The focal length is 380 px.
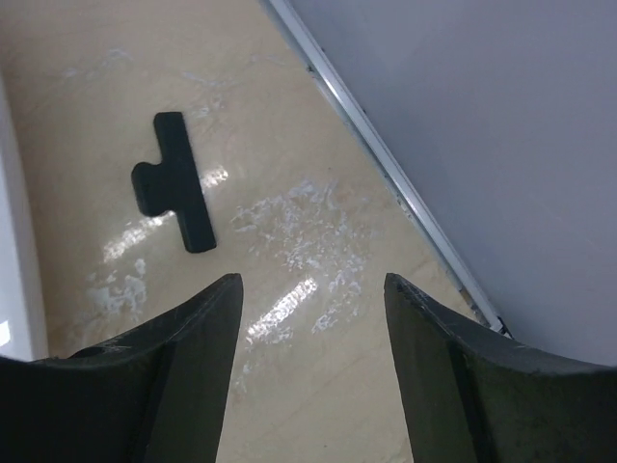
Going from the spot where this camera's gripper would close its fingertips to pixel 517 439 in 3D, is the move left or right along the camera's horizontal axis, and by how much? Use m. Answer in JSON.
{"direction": "right", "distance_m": 0.032}

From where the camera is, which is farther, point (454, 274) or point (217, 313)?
point (454, 274)

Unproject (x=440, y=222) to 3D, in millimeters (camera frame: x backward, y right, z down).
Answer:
(-368, 120, -15)

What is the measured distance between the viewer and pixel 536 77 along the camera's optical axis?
20.5 cm

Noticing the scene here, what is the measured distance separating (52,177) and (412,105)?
0.263 m

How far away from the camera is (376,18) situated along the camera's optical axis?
267 millimetres

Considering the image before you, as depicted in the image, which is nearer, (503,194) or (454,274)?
(503,194)

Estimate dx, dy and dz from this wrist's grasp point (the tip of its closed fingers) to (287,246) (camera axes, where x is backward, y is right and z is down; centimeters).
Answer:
(-15.1, -2.1, -1.1)

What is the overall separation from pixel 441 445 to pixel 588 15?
19.4cm

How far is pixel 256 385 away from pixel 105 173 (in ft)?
0.628

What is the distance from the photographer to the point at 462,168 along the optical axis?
0.980ft

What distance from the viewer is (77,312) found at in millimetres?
256

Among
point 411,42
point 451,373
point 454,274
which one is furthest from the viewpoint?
point 454,274

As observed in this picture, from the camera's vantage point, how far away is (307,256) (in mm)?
305

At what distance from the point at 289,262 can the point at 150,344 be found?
0.221m

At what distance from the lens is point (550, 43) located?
18.8cm

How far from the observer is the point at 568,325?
322 millimetres

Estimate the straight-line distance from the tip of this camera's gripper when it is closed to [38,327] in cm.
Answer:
14.8

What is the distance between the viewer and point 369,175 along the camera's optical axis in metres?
0.320

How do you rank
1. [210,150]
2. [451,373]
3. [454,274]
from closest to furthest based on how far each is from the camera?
[451,373] → [210,150] → [454,274]

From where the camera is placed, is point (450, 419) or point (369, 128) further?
point (369, 128)

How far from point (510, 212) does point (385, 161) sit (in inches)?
4.30

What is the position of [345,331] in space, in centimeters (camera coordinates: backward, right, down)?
(-31.7, 2.5, 7.8)

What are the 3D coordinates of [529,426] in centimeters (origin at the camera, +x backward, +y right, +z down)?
(-5.5, 3.1, 2.8)

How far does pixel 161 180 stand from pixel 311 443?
0.239 meters

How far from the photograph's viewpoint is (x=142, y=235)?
10.54 inches

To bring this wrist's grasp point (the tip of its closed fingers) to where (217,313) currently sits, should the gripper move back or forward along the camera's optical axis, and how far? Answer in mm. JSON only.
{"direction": "back", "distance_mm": 36}
